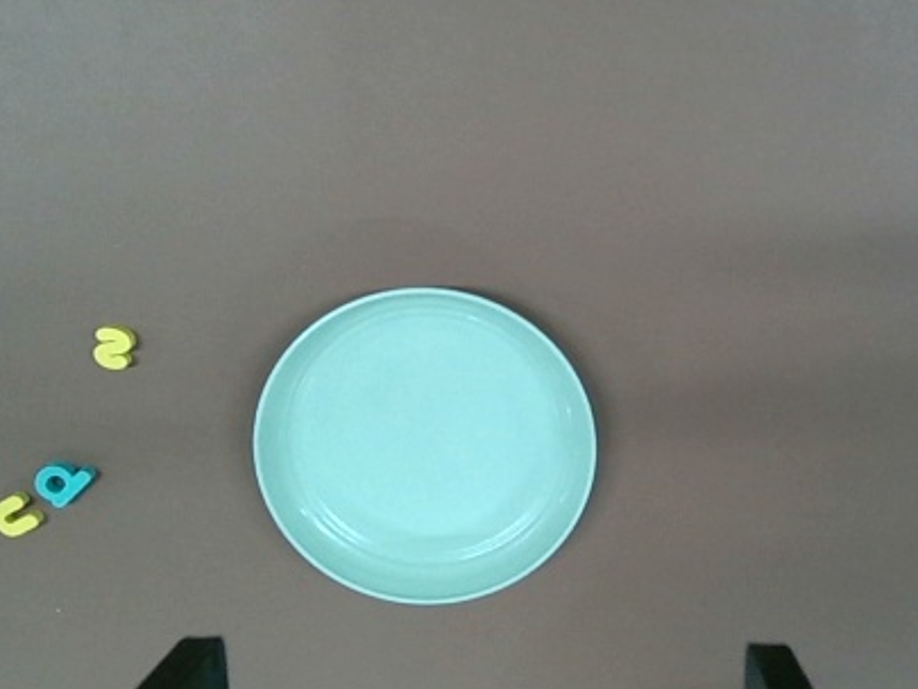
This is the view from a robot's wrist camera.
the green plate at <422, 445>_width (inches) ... 7.8
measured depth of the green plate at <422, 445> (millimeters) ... 531
